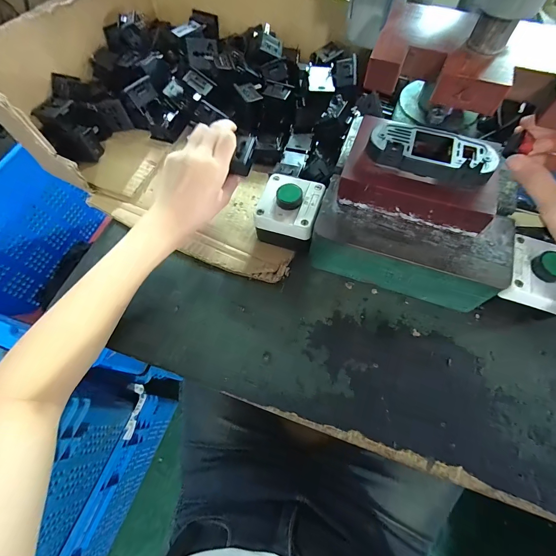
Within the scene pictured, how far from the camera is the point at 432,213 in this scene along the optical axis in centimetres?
29.0

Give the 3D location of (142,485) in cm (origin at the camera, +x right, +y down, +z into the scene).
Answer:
(-39.7, 60.9, 88.5)

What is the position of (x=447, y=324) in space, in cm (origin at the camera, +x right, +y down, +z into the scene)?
(18.6, 5.1, 33.0)

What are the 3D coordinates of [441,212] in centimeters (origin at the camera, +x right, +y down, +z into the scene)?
(15.4, -6.2, 28.5)

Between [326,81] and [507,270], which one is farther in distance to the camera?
[326,81]

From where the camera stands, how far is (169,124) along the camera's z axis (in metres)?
0.414

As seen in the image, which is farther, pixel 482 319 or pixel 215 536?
pixel 215 536

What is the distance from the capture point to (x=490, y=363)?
31.2 centimetres

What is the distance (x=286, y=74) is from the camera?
0.420m

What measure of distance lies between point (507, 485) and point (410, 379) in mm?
113

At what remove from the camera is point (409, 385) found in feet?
1.008

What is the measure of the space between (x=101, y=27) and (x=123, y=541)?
1.164 metres

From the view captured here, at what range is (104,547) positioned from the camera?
2.578ft

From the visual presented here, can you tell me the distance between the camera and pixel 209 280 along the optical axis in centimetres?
35.9

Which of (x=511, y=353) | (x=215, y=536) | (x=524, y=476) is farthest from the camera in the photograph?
(x=215, y=536)

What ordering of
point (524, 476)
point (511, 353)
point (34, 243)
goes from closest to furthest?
point (524, 476), point (511, 353), point (34, 243)

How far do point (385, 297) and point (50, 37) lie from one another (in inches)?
20.91

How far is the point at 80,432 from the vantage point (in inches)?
20.95

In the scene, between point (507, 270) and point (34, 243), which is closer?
point (507, 270)

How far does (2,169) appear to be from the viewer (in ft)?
2.079

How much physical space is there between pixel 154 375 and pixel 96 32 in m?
0.691

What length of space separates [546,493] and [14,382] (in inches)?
18.52

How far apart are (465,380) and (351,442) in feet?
0.436
